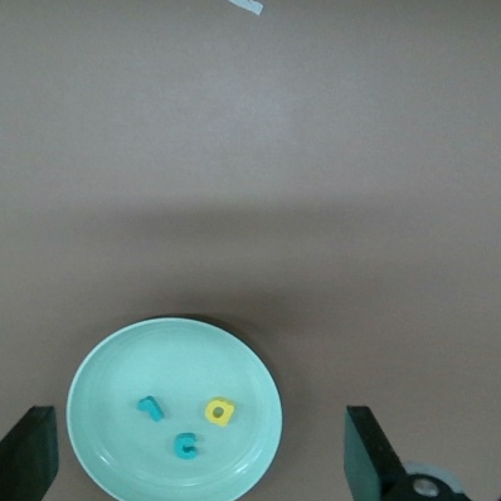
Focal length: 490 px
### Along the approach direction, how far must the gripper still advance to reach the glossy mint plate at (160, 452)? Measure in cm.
29.5 cm

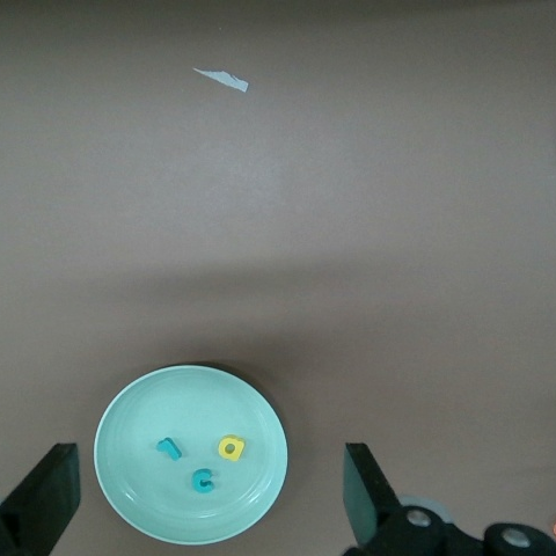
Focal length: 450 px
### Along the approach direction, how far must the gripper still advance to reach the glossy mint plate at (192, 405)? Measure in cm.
29.9 cm

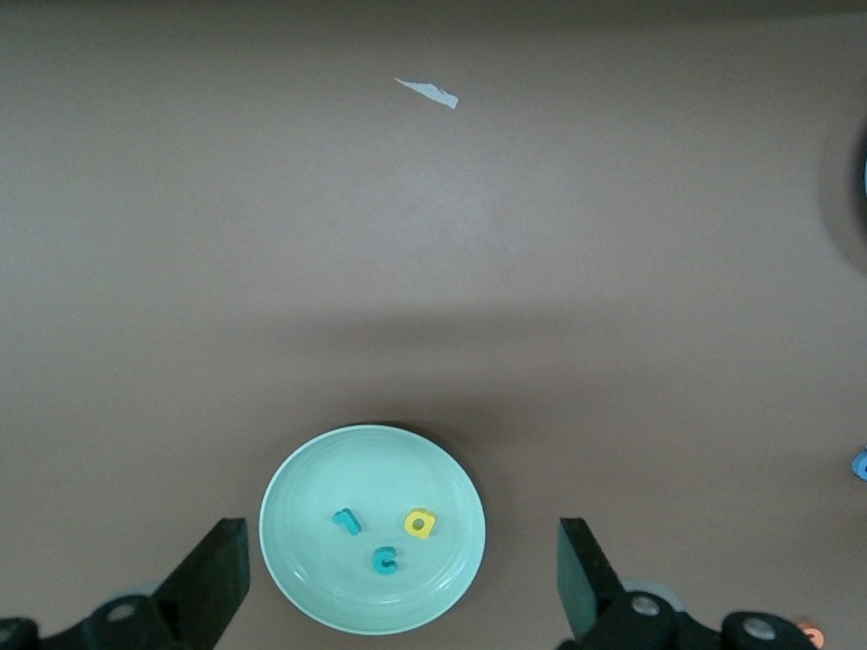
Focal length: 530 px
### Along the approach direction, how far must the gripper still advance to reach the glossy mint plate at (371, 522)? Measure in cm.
30.2 cm

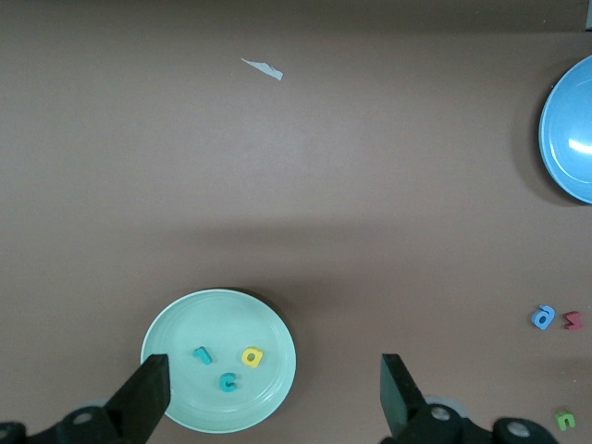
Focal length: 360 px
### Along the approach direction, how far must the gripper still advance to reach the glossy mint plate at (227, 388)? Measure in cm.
29.9 cm

